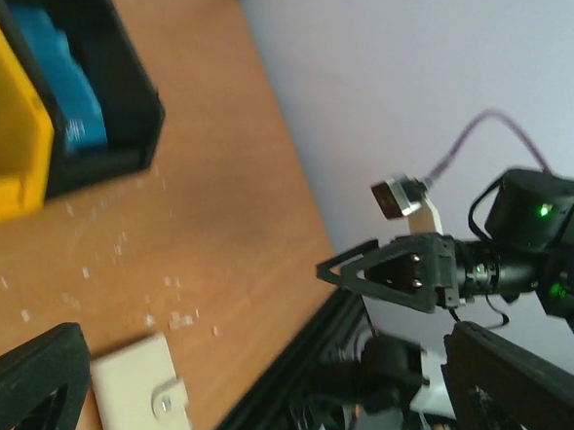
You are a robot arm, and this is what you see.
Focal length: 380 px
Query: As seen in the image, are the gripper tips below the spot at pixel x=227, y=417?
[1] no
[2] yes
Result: [1] no
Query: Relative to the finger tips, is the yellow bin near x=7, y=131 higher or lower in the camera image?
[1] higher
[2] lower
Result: [1] higher
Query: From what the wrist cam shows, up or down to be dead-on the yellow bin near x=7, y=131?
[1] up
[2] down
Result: [1] up
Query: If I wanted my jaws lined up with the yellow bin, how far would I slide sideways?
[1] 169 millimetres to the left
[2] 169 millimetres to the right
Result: [1] 169 millimetres to the left
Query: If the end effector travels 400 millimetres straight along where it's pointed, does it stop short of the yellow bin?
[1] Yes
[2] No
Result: [2] No
